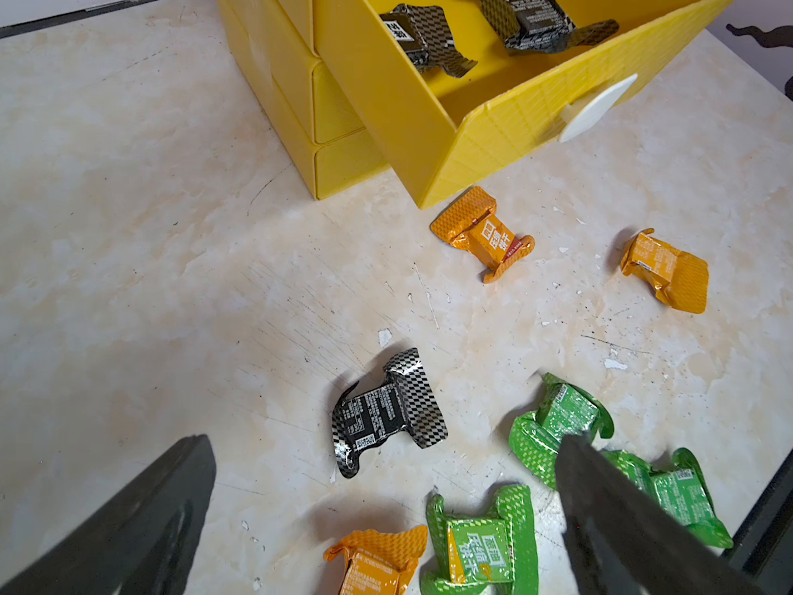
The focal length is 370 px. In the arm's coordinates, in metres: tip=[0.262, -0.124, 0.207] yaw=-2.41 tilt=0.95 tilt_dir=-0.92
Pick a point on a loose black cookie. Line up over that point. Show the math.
Loose black cookie: pixel (387, 412)
Spot straight below the gripper: (346, 453)
Offset right in the picture ≈ 0.028 m
Offset up in the picture ≈ 0.024 m
Picture right, in the arm's axes = (cos(yaw), sin(yaw)) = (cos(-2.41), sin(-2.41)) = (-0.744, -0.668)
Picture up, in the arm's axes = (-sin(yaw), cos(yaw)) = (0.668, -0.744)
Move = offset right · picture right + offset up · picture up = 0.028 · (-0.744, -0.668) + 0.024 · (0.668, -0.744) = (-0.005, -0.037) m
Goal = tip + move = (0.262, -0.124) + (-0.005, -0.037) = (0.257, -0.161) m
Length of the move = √((-0.005)² + (-0.037)²) = 0.037 m
Lined up to begin with (within 0.02 m)? 0.037 ≥ 0.02, so no
